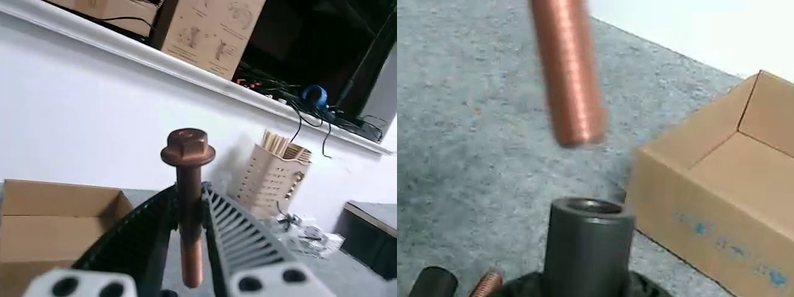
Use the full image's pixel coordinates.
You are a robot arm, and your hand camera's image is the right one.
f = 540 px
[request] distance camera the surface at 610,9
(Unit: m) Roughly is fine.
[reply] about 0.54 m
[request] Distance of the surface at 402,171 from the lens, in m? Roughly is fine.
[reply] about 0.31 m
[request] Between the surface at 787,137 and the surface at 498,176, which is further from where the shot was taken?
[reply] the surface at 787,137
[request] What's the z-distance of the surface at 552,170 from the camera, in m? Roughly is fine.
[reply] about 0.33 m
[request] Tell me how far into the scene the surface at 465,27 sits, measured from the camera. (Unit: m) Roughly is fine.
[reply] about 0.49 m
